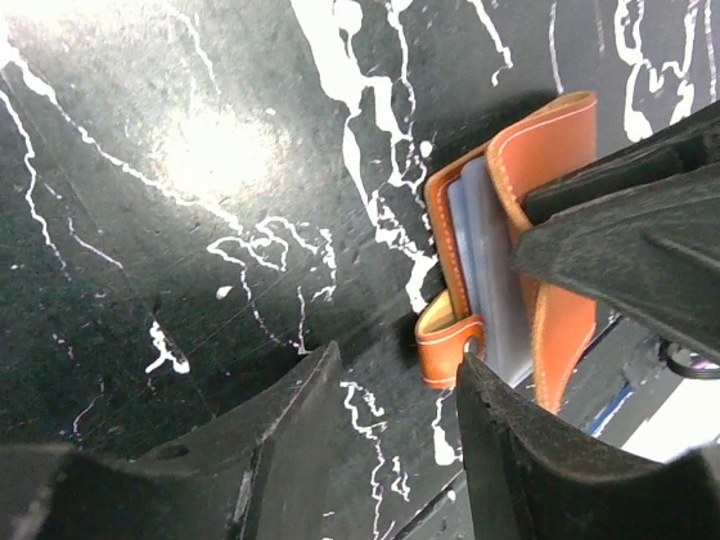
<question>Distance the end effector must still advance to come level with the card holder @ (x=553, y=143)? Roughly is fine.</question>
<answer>61 millimeters</answer>
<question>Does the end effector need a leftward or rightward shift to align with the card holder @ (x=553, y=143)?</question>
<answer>right</answer>
